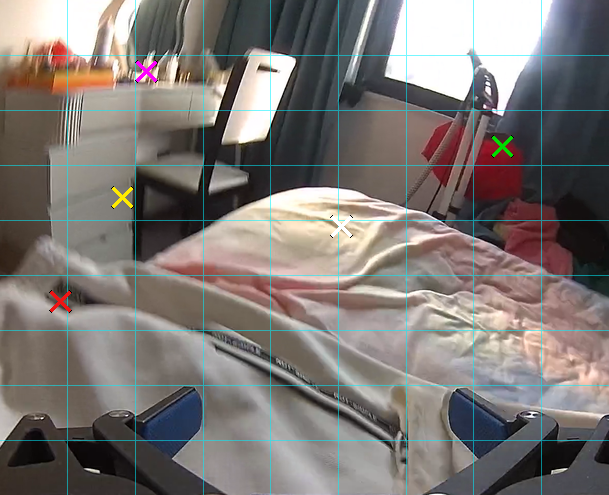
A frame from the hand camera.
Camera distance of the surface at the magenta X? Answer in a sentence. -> The surface at the magenta X appears at a camera distance of 1.47 m.
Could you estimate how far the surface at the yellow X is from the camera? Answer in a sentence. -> The distance from the camera to the surface at the yellow X is 1.25 m.
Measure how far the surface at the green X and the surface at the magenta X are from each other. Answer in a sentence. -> The straight-line distance between the surface at the green X and the surface at the magenta X is 1.50 m.
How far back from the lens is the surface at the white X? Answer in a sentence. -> The camera is separated from the surface at the white X by 0.65 m.
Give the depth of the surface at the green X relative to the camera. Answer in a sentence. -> The depth at the surface at the green X is 1.33 m.
